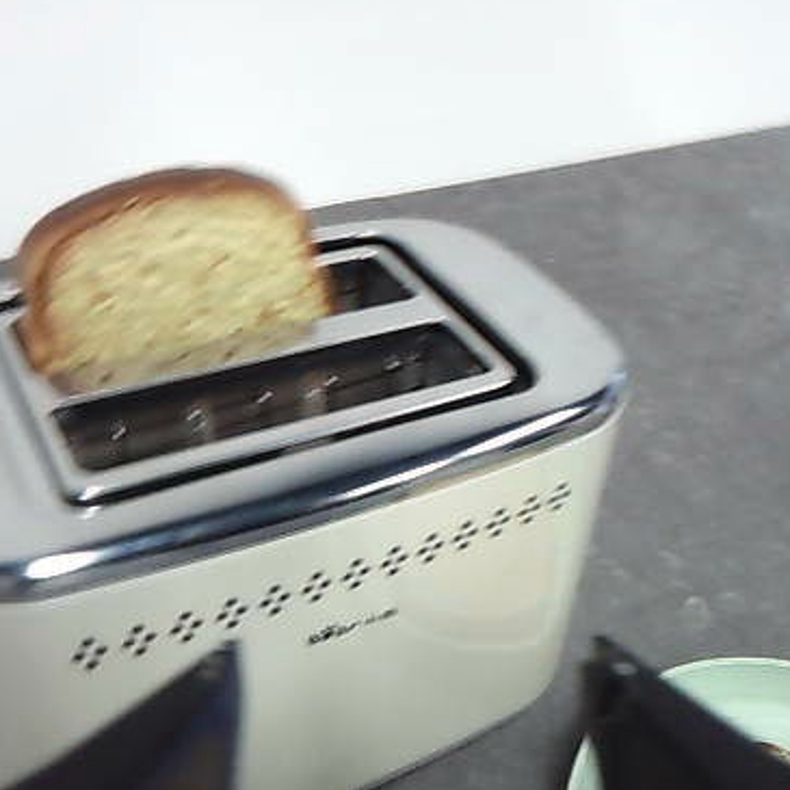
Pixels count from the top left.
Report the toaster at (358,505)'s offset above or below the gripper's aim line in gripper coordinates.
36mm down.
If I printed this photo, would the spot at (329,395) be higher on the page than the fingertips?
Yes.
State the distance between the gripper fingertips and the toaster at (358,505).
152mm.
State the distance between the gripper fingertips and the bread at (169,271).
228mm.
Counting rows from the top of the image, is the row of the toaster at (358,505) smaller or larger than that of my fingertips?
Smaller.
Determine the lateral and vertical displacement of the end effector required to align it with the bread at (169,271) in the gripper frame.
81mm left, 20mm up.
